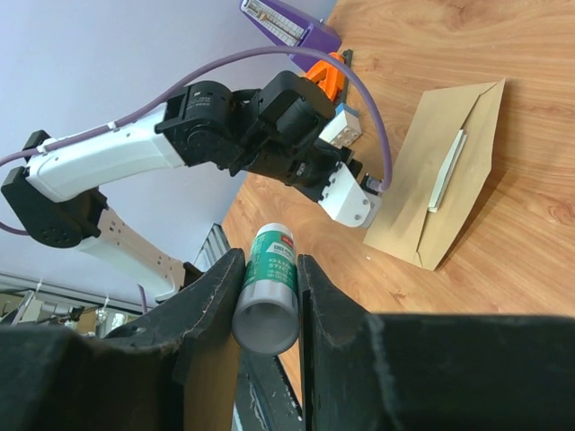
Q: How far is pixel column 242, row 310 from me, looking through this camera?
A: Pixel column 242, row 310 sits about 11 cm away.
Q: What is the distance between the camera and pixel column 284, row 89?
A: It's roughly 37 cm from the lens.
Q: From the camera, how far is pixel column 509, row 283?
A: It's 34 cm away.
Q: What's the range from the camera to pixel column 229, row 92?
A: It's about 42 cm away.
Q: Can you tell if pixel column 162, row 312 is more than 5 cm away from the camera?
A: yes
